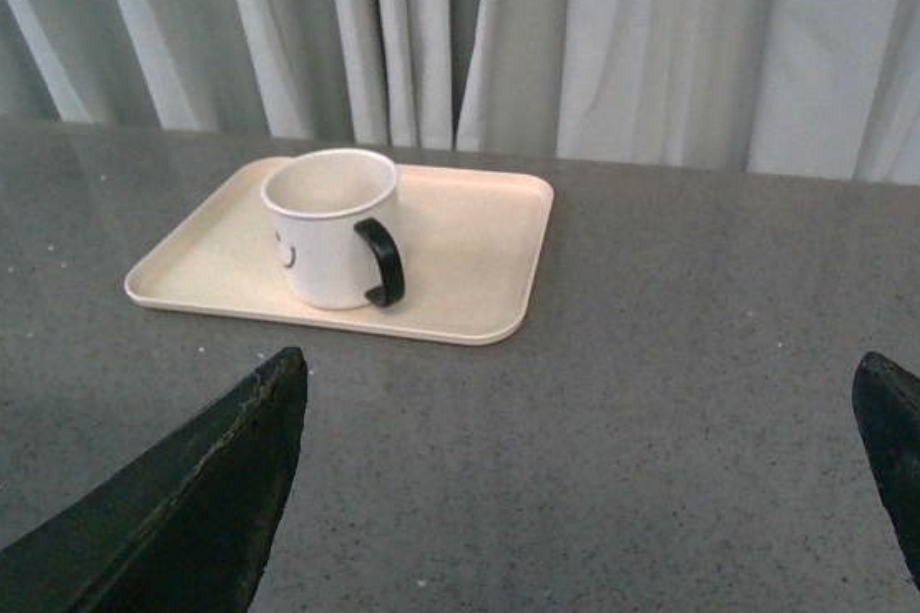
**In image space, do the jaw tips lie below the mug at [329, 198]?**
yes

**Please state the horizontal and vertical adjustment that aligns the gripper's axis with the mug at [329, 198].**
left: 16.1 centimeters, then down: 16.9 centimeters

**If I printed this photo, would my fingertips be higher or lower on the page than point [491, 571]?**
higher

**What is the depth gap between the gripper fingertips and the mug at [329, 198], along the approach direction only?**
around 37.3 centimeters

